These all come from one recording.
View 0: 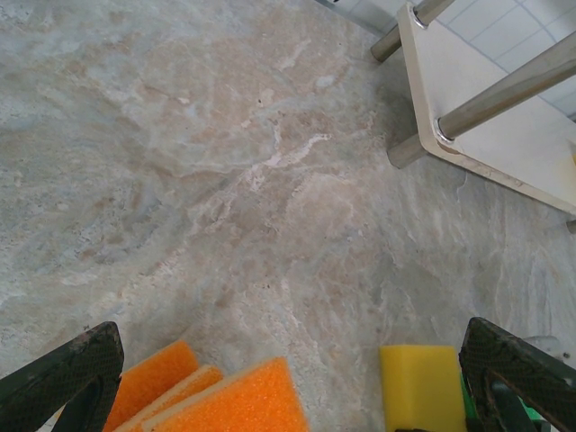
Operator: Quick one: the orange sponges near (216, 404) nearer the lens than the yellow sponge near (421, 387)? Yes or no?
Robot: yes
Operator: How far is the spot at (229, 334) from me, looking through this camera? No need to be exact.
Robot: 24cm
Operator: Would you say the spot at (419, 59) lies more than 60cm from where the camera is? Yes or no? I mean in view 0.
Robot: no
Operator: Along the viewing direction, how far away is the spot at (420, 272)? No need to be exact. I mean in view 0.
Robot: 36cm
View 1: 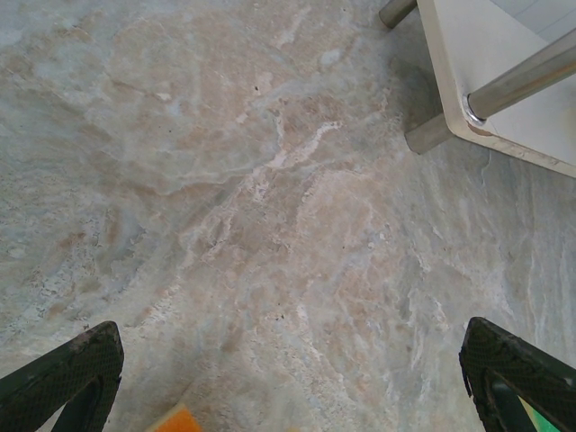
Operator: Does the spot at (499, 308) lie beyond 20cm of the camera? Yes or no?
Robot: yes
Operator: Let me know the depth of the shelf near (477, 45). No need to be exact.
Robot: 34cm
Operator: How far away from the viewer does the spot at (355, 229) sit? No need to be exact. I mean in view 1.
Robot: 28cm
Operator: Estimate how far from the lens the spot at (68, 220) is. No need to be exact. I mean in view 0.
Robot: 21cm
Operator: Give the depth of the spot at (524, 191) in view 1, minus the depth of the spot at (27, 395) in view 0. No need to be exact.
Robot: 39cm
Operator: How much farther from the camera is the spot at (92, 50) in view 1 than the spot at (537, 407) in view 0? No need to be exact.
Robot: 14cm
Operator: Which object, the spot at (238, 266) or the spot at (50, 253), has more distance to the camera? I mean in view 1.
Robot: the spot at (238, 266)
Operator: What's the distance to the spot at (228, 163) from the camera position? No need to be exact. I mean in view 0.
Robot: 28cm
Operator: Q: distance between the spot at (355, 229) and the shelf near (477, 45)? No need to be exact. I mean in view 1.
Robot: 23cm
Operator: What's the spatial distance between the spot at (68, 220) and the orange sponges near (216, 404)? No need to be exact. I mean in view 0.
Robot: 14cm
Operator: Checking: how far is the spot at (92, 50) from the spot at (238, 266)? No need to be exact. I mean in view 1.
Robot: 16cm
